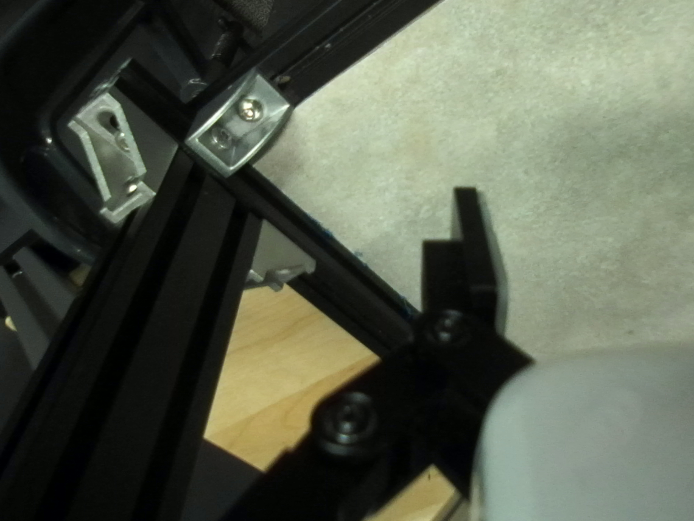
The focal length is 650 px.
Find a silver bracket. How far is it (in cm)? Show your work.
Pixel: (239, 119)
Opposite edges: (201, 157), (274, 89)
Span in the image = √((274 − 201)² + (157 − 89)²) = 100 px
Physical span ≈ 3.5 cm
Depth = focal length × physical span / span in the image = 650 × 3.5 / 100 = 22.8 cm
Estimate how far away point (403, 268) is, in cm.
28.1
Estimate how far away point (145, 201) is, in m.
0.198
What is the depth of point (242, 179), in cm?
23.3
